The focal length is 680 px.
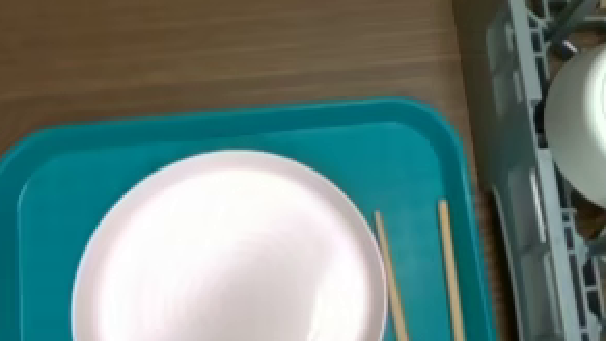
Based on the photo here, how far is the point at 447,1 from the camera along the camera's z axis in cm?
49.3

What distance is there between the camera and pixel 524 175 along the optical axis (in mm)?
384

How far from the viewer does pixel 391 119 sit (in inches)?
18.41

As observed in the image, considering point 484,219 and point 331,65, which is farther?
point 331,65

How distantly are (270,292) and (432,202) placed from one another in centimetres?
12.2

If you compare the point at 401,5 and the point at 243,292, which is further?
the point at 401,5

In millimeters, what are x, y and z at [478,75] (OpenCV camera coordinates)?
(119, -64, 448)

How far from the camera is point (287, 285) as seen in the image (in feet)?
1.455

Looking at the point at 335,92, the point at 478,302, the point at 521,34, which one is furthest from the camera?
the point at 335,92

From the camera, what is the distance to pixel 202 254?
449 millimetres

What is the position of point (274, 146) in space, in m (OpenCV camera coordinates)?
(-0.017, -0.016, 0.468)

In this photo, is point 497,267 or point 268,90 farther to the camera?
point 268,90

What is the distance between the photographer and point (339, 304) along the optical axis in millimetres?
438

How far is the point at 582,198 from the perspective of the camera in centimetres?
44.0

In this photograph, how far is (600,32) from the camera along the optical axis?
472 millimetres

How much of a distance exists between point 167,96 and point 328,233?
14.4 cm

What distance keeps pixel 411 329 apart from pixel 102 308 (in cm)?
19.2

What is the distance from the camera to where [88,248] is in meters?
0.436

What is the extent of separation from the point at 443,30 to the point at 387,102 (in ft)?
0.255

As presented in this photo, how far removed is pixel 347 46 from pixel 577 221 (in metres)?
0.204

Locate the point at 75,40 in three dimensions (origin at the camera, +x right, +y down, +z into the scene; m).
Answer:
(-0.150, -0.088, 0.492)

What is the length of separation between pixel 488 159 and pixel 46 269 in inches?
11.36

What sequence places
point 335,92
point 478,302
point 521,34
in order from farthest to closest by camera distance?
1. point 335,92
2. point 478,302
3. point 521,34
